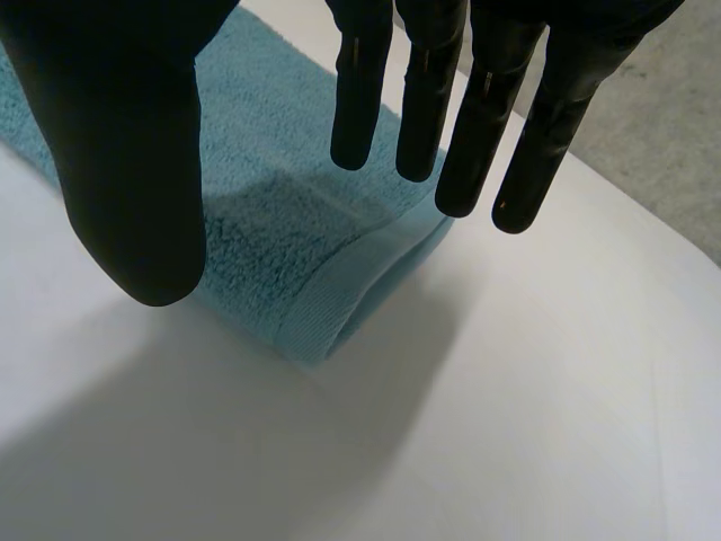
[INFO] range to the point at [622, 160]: 21 inches
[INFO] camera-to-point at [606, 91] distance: 21 inches
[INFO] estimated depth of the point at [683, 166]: 20 inches
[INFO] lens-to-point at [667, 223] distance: 22 inches
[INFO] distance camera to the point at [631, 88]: 20 inches
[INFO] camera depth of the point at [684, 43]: 19 inches
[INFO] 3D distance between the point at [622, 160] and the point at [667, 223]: 4 inches
